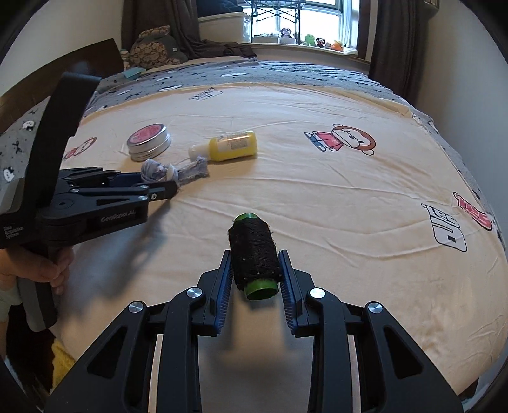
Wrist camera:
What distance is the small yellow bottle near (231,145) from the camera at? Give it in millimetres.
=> around 212 millimetres
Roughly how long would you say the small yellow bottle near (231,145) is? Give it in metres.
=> around 0.080 metres
